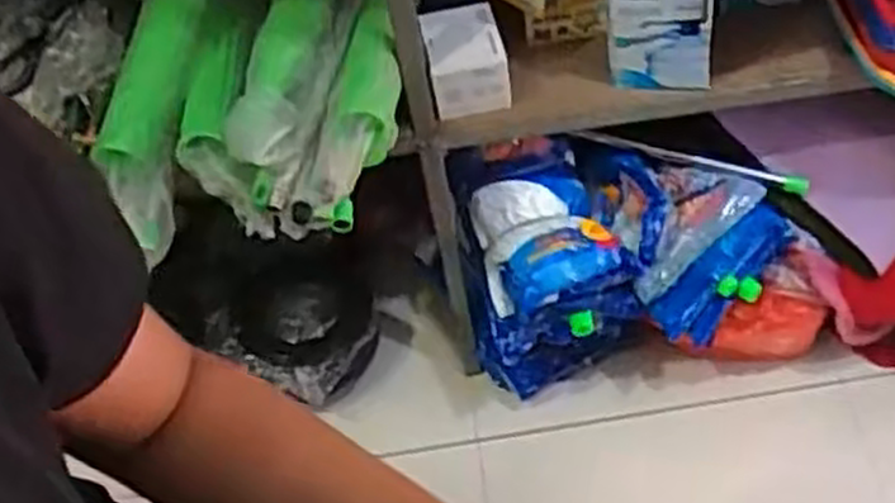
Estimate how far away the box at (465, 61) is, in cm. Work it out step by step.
Edges: (456, 6), (477, 115)
Physical size: about 13.7 cm
Apparent size = sqrt((477 - 456)^2 + (115 - 6)^2) = 111 px
Focal length: about 990 px
Depth = focal length * physical size / apparent size = 990 * 13.7 / 111 = 122.2 cm
